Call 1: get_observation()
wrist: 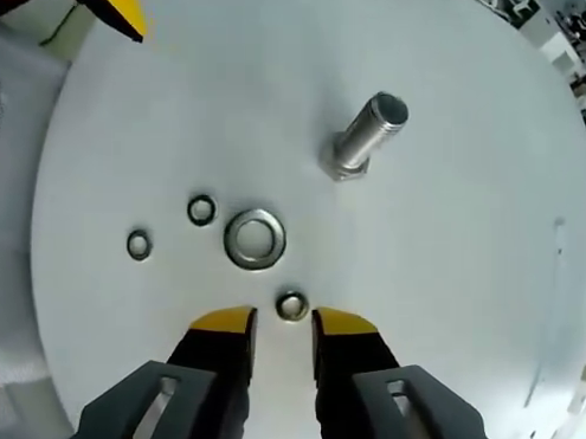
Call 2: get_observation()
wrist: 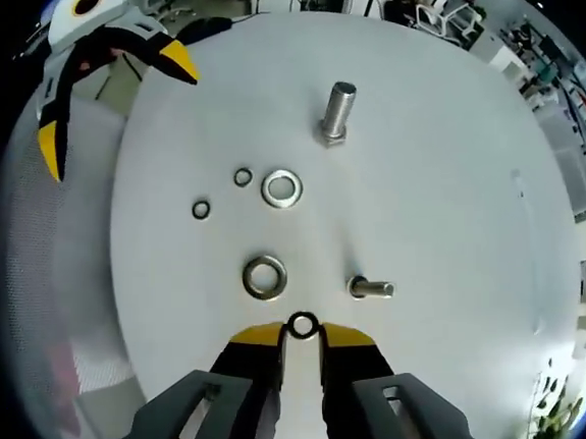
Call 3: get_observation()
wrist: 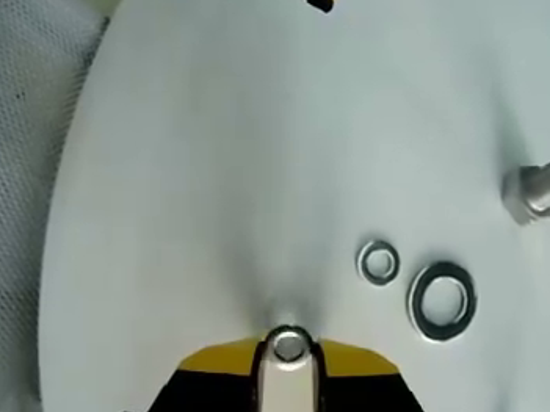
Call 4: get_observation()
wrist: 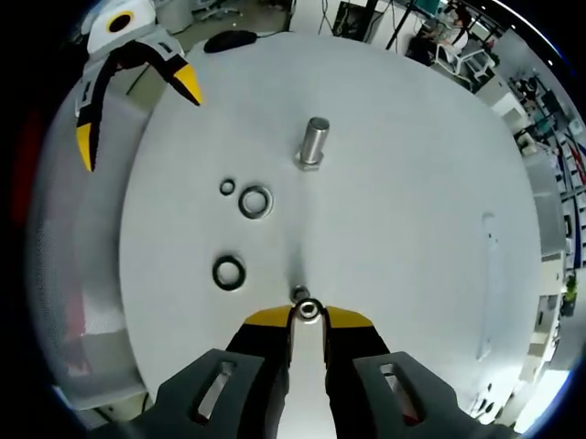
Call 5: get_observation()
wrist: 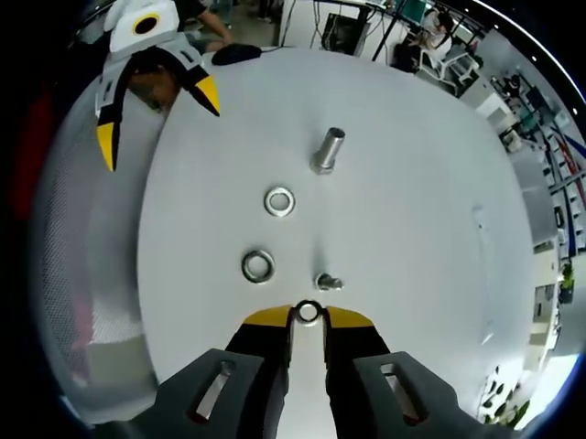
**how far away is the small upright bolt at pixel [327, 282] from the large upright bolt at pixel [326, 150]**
13.9 centimetres

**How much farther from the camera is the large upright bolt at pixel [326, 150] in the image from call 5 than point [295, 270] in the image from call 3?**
7.0 centimetres

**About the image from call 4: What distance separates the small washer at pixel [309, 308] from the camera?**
12.0 centimetres

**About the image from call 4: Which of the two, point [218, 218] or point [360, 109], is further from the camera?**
Point [360, 109]

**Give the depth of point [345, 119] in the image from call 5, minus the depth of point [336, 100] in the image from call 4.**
3.9 centimetres

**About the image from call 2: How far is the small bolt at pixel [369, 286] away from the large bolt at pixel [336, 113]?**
13.6 centimetres

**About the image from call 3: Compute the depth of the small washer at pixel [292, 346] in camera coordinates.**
12.4 centimetres

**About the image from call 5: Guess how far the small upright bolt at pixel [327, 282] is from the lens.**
17.6 centimetres

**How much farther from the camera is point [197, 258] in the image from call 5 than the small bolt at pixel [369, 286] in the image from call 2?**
6.2 centimetres

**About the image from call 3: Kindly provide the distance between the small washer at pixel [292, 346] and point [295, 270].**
3.1 centimetres

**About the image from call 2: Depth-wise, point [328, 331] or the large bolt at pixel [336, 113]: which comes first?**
Point [328, 331]

